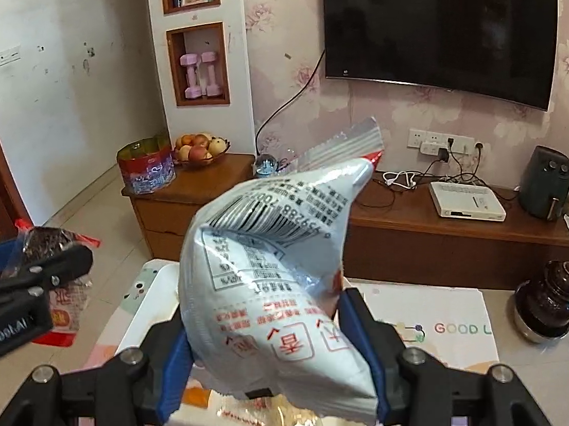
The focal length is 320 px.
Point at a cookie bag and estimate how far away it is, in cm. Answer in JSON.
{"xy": [260, 268], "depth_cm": 8.8}
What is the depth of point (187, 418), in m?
0.344
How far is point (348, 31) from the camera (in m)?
1.093
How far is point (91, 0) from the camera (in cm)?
174.2
